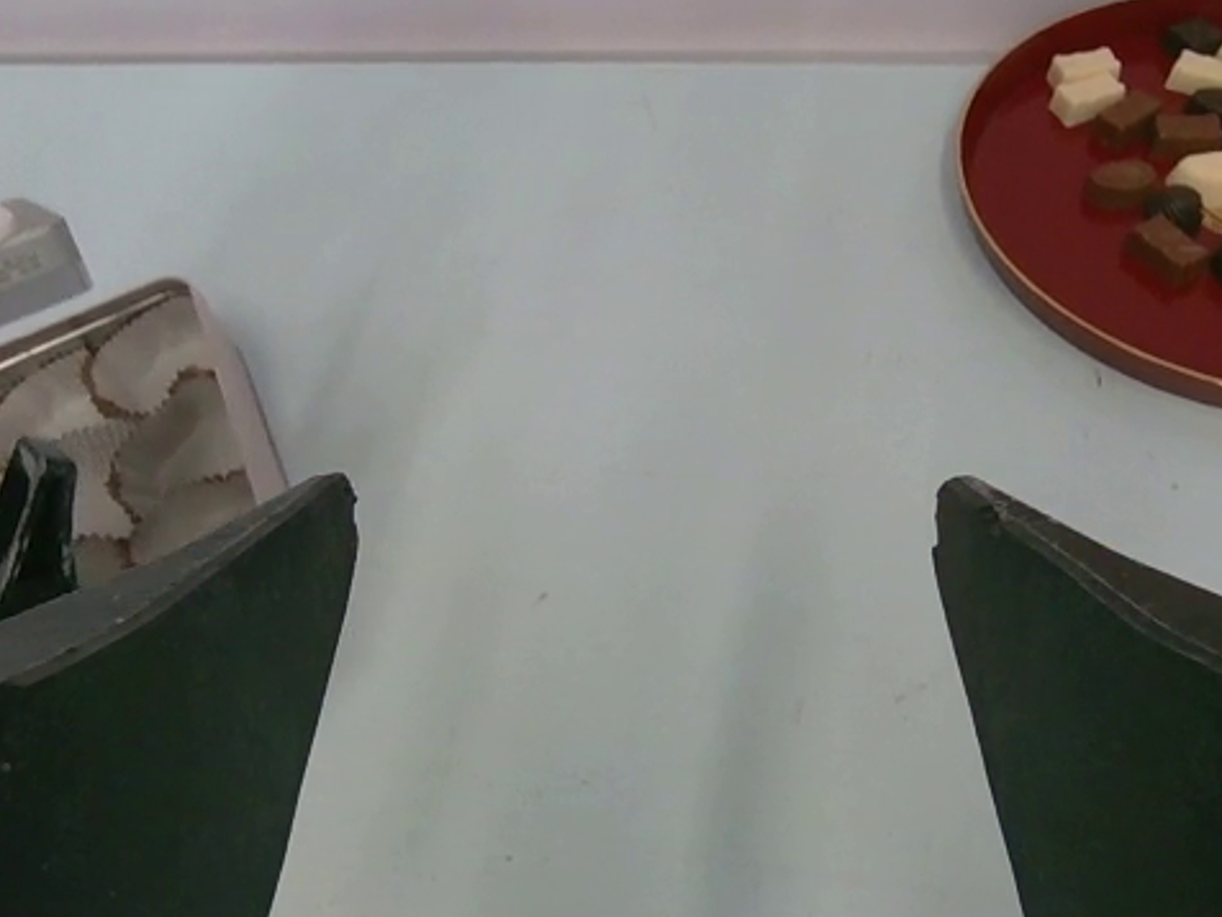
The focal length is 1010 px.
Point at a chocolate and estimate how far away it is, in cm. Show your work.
Position in the image: (1159, 247)
Endpoints: (1136, 228), (1197, 275)
Size in the image = √((1197 - 1136)² + (275 - 228)²) = 77 px
True size ≈ 3.6 cm
Distance = focal length · true size / size in the image = 1010 · 3.6 / 77 = 47.2 cm
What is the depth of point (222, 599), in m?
0.104
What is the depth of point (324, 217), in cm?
59.5
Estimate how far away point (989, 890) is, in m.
0.346
